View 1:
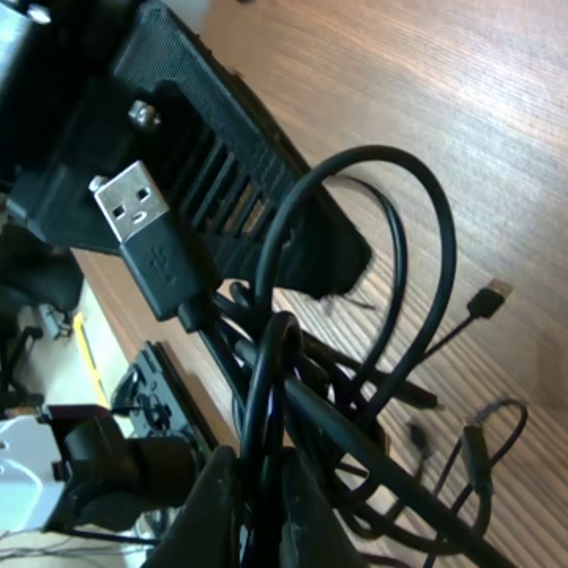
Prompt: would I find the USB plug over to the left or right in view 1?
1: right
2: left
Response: 2: left

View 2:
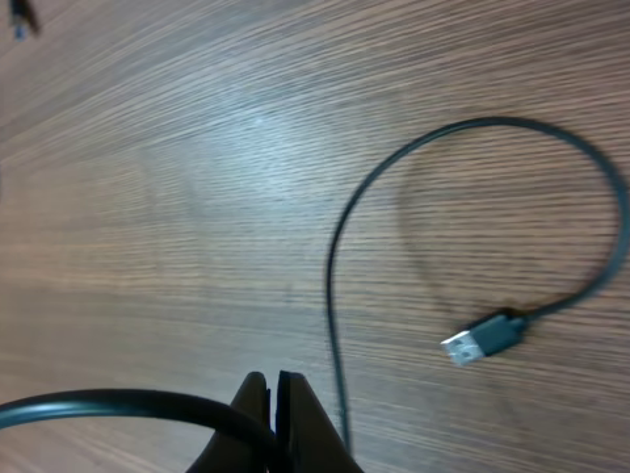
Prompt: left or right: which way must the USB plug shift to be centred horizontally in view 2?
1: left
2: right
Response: 1: left

